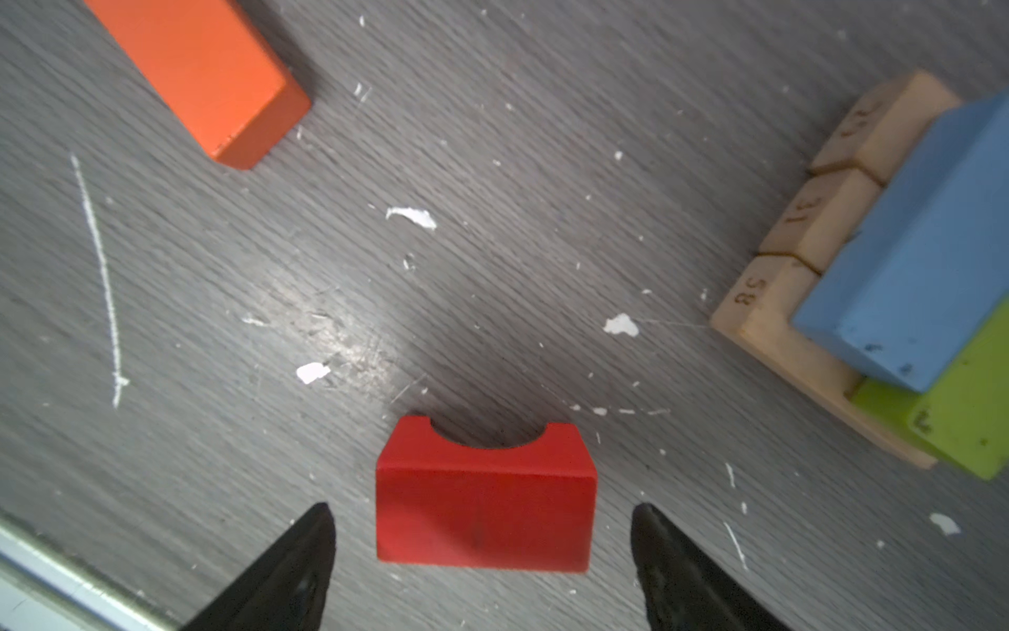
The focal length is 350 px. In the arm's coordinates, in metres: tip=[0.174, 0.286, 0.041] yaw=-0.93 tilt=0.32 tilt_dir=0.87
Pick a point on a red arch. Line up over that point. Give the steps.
Red arch: pixel (486, 492)
Where the gripper would land: (480, 515)
Error right in the picture: about 0.001 m
Error up in the picture: about 0.007 m
Picture right, in the arm's axes = (cos(yaw), sin(yaw)) = (cos(-0.93), sin(-0.93)) = (0.598, -0.802)
Picture up, in the arm's axes = (-sin(yaw), cos(yaw)) = (0.802, 0.598)
Move = error right * picture right + error up * picture up = 0.001 * (0.598, -0.802) + 0.007 * (0.802, 0.598) = (0.006, 0.003) m
New position = tip + move = (0.174, 0.286) + (0.006, 0.003) = (0.180, 0.289) m
Distance to move = sqrt(0.006^2 + 0.003^2) = 0.007 m
Lined up before the move (within 0.02 m)? 0.007 < 0.02, so yes
